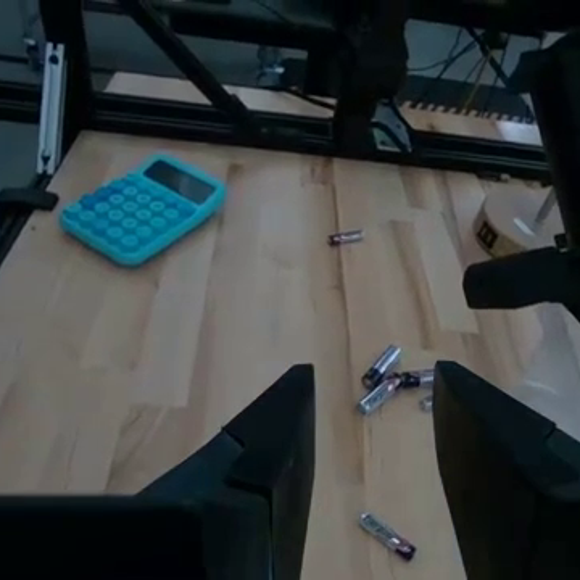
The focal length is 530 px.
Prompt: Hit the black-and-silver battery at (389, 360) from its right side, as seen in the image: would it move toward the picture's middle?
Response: yes

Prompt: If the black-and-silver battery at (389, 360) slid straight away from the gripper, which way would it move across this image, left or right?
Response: right

